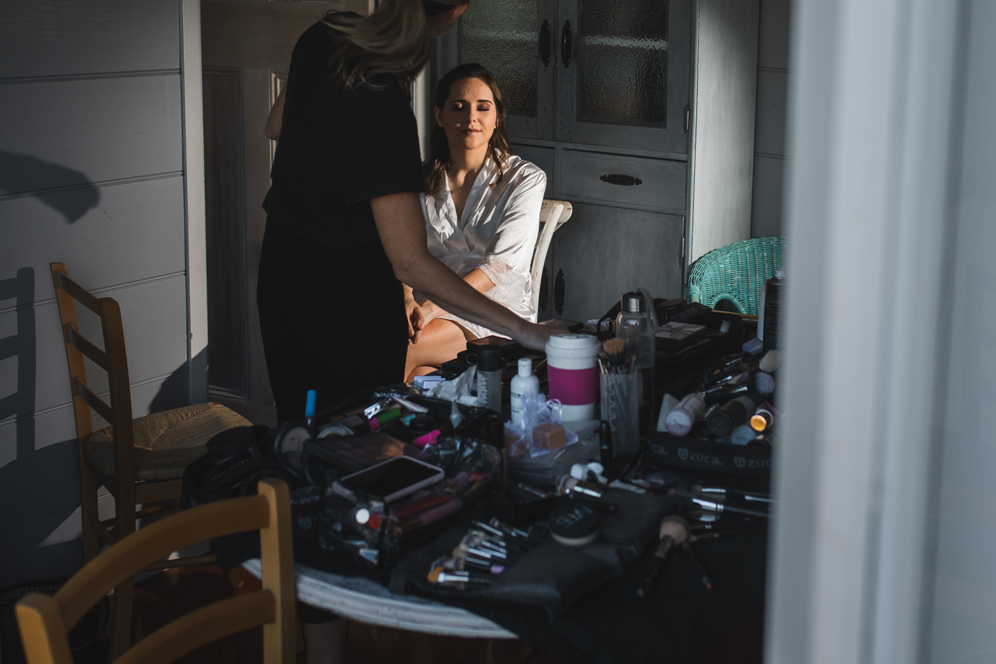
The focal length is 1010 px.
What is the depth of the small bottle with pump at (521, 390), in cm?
160.0
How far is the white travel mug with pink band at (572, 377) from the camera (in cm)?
164.7
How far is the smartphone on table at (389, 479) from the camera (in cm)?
138.9
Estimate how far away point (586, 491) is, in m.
1.449
